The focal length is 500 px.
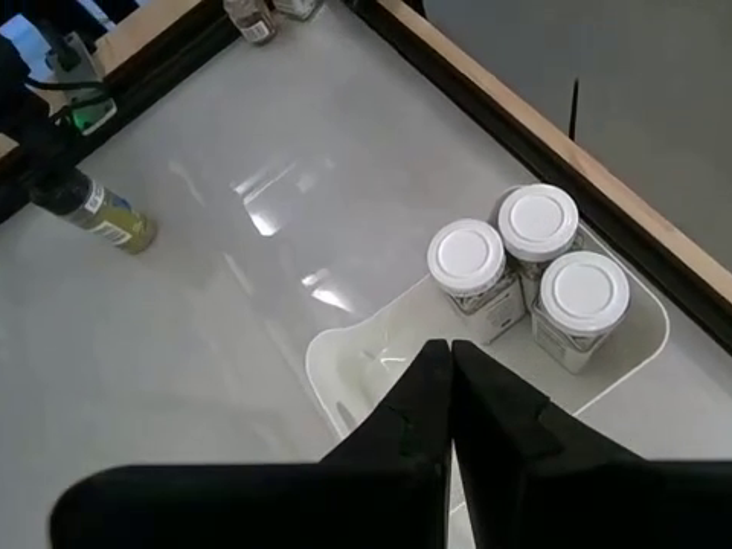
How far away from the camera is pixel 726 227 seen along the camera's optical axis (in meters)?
1.129

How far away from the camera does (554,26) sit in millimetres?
1529

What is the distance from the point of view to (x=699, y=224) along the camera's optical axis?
3.790 ft

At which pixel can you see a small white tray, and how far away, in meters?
[368, 366], 0.401 meters

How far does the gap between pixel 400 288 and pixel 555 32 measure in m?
1.461

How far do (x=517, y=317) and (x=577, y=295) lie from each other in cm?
10.3

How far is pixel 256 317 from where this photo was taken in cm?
46.1

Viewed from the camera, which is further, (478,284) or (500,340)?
(500,340)

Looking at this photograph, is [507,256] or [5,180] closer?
[507,256]

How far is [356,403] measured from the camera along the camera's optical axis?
0.371 meters

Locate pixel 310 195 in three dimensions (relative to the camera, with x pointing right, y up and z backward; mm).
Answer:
(-53, 77, -491)

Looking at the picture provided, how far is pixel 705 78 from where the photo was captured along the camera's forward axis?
128.6 cm

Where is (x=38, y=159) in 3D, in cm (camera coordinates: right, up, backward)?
(-36.9, 13.0, -58.8)

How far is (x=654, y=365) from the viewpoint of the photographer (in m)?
0.333

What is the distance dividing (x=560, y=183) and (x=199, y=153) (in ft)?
1.277

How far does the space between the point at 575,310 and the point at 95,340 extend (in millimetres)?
465

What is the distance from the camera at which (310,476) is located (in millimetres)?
35

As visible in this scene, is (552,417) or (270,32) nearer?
(552,417)
